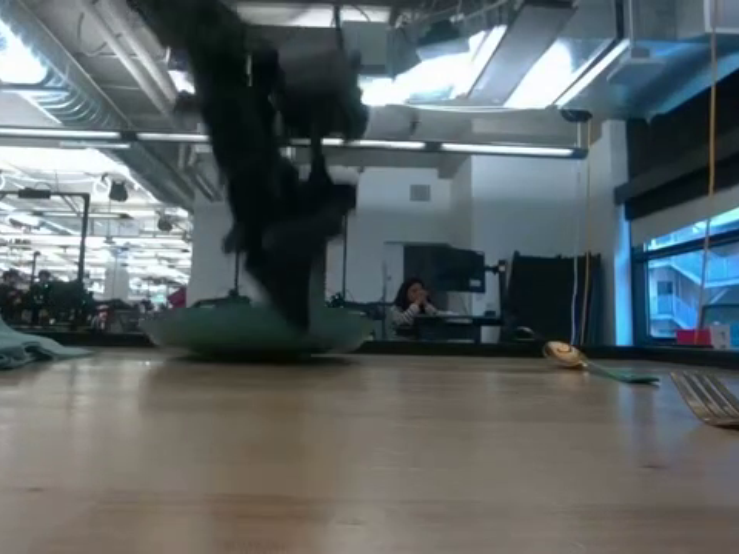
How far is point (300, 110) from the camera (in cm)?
39.8
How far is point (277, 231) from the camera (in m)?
0.339
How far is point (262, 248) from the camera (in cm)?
35.9
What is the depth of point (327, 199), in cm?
42.5
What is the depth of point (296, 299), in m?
0.431
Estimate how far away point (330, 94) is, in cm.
39.9
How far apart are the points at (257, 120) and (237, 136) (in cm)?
2.0
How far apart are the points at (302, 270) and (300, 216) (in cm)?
8.6
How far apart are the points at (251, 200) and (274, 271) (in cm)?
6.0
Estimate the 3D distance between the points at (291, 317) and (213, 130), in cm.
16.7
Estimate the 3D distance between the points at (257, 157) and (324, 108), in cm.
6.6
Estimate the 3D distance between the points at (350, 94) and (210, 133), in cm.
11.6
